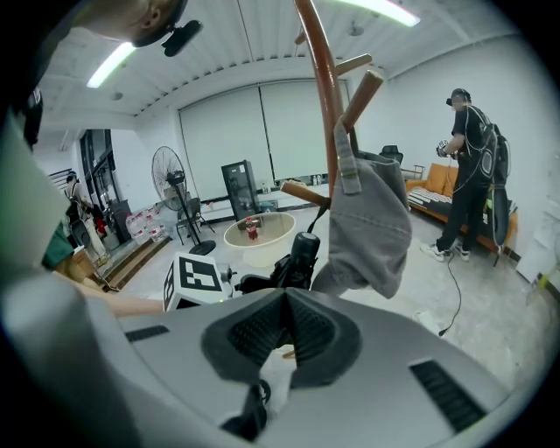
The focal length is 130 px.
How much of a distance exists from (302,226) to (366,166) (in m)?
1.910

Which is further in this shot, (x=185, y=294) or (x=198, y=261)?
(x=198, y=261)

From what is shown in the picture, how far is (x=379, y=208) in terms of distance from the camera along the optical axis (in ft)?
0.417

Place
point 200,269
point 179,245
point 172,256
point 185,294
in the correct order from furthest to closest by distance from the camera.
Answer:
point 179,245 > point 172,256 > point 200,269 > point 185,294

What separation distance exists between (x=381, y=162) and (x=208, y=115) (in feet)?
10.637

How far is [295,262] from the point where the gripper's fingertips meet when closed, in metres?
0.091

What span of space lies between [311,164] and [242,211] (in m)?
1.658

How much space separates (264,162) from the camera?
2476 millimetres

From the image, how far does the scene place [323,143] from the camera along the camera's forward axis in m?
2.398

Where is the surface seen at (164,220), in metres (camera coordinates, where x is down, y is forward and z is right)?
(-0.047, 2.052, -2.371)

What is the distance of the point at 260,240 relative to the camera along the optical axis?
104.5cm

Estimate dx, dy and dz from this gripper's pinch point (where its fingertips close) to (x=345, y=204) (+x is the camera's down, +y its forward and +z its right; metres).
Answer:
(-0.074, 0.038, 0.075)

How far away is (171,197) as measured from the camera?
1.930 m

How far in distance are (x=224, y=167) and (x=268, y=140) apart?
111.2 centimetres

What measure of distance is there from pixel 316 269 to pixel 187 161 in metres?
3.199

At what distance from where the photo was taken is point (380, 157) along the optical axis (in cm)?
13.3

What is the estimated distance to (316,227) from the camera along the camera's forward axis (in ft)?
6.304

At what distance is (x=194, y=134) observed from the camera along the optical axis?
211.5cm

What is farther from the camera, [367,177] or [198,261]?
[198,261]

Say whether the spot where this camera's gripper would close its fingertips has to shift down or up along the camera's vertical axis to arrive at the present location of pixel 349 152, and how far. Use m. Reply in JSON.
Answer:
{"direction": "up", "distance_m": 0.136}

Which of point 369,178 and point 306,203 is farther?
point 306,203

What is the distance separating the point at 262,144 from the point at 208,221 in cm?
198.5

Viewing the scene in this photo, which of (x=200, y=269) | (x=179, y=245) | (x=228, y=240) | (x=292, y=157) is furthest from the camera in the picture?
(x=292, y=157)

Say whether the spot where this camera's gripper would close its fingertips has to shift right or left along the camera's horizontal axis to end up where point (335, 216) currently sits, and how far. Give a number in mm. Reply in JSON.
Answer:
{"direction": "right", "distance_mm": 66}

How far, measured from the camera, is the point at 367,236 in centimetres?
13.5

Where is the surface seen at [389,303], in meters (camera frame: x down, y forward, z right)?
(0.572, 0.703, 0.733)

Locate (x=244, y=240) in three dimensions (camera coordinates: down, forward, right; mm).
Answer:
(156, 1124, -365)
